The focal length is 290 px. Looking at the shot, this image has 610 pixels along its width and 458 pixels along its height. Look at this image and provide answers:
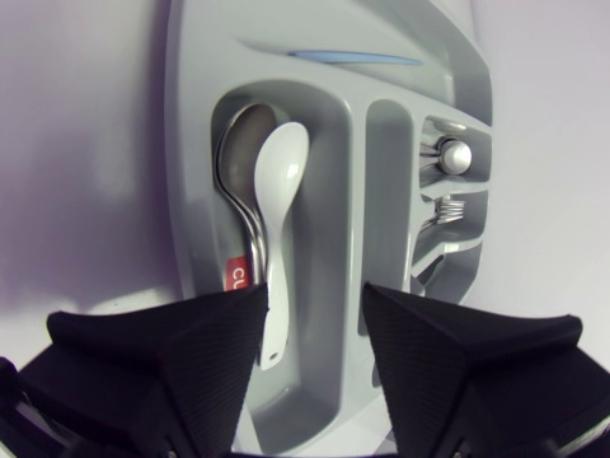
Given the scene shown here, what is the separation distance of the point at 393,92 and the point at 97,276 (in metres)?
0.148

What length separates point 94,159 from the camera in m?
0.078

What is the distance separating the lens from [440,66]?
0.265 meters

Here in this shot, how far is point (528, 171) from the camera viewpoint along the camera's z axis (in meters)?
0.426

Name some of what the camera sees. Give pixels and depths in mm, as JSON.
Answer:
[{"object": "metal spoon", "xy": [235, 140], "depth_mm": 100}, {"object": "white spoon", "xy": [280, 166], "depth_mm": 115}]

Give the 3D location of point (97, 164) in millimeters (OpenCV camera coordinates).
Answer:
(-72, -21, 79)

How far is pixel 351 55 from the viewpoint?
6.07 inches

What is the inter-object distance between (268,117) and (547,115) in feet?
1.858

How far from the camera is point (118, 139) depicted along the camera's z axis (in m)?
0.082

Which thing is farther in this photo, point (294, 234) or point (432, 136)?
point (432, 136)

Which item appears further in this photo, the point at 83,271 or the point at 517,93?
the point at 517,93

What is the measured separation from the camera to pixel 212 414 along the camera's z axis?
72 millimetres

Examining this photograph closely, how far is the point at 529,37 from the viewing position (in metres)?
0.342

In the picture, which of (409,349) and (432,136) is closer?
(409,349)

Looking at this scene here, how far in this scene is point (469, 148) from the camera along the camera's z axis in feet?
0.986

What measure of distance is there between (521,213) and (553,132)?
0.175 metres

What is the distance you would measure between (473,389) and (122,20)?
0.488ft

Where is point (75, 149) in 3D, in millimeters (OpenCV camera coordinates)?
(-77, -25, 71)
